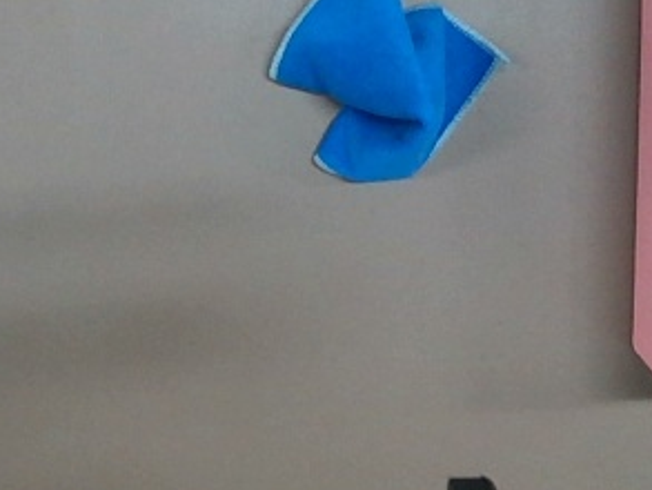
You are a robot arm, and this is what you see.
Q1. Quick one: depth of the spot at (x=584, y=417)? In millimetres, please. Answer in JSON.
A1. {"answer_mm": 698}

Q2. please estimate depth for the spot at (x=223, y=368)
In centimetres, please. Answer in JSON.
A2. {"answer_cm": 67.2}

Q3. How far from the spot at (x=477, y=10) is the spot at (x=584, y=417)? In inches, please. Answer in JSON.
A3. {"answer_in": 12.8}

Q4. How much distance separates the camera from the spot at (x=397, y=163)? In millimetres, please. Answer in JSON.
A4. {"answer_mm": 609}

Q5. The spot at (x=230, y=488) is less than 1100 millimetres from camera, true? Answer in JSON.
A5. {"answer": true}

